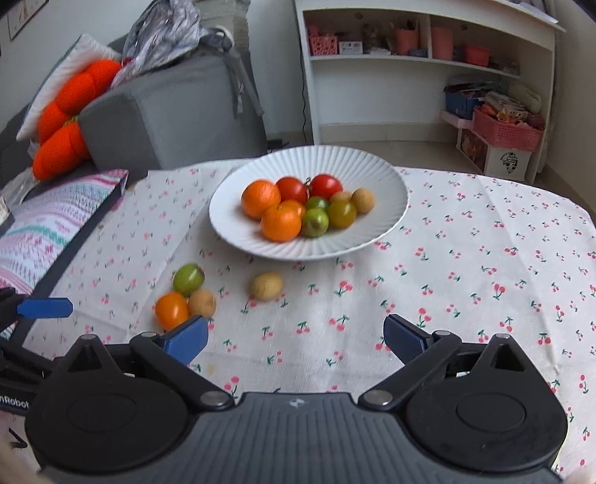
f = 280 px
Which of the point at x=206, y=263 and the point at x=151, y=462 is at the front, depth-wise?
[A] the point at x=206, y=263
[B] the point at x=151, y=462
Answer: B
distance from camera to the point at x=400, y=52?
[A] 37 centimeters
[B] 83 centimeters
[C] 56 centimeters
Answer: B
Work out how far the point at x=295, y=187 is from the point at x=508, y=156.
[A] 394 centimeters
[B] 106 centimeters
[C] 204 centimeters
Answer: B
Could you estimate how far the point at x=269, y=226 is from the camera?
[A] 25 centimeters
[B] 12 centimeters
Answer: A
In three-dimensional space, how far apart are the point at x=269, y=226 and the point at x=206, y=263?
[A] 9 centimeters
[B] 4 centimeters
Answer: A
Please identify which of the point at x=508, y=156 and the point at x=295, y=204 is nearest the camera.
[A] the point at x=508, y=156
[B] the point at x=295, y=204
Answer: B
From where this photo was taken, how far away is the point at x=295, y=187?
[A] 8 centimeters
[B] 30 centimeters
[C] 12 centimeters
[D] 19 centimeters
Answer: B
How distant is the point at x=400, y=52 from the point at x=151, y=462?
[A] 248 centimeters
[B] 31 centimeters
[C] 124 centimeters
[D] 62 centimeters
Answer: C
